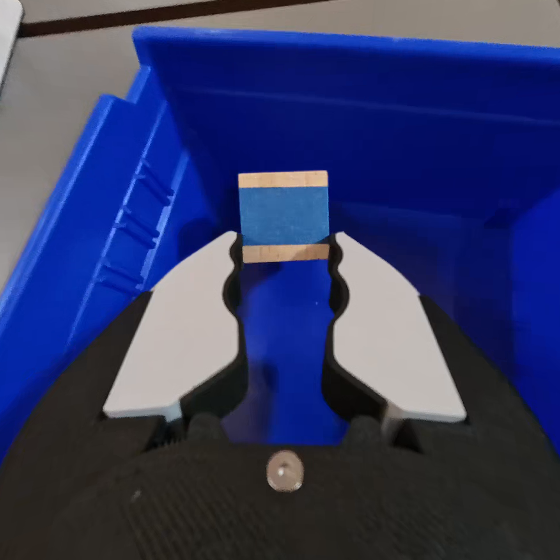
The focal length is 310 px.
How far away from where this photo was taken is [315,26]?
24.4 cm

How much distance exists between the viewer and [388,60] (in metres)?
0.110

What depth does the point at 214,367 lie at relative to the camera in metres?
0.073

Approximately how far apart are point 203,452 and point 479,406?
5.5 centimetres

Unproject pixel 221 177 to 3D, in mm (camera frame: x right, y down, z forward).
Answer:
(-37, -67, 197)

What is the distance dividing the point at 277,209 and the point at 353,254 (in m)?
0.039

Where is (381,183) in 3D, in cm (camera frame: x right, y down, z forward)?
(5.9, -5.7, 17.6)

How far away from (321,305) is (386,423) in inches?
4.77

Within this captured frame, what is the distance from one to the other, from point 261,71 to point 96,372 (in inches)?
4.91

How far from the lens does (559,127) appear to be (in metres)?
0.119

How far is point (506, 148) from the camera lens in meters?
0.135

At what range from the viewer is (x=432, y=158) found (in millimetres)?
150

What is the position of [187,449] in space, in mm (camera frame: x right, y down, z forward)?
(-15, 28, 56)

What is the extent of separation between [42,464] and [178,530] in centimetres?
2.9

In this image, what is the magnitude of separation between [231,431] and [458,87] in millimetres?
192

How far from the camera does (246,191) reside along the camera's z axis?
0.429 ft

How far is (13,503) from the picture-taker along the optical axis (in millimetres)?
54

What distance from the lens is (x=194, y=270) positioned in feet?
0.341
